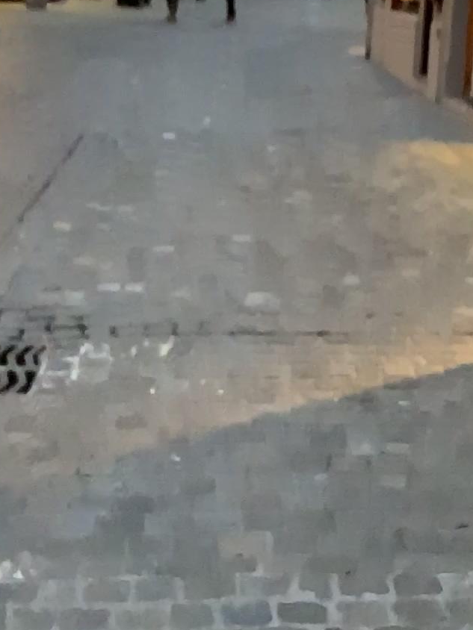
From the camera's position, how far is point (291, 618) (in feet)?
7.51

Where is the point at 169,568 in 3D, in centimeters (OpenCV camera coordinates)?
(-13, 50, 245)

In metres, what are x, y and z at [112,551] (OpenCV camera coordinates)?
(-0.25, 0.48, 2.51)

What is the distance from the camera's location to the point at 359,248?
15.3 feet

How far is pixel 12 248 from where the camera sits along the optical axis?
4.60m

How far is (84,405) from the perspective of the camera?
127 inches

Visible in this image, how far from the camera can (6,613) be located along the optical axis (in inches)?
90.1

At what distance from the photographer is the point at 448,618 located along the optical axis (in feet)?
7.53

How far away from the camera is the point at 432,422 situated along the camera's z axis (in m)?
3.15

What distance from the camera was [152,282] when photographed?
168 inches

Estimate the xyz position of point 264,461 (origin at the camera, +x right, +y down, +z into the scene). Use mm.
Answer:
(67, 350, 2928)

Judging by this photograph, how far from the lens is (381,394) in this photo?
3328mm
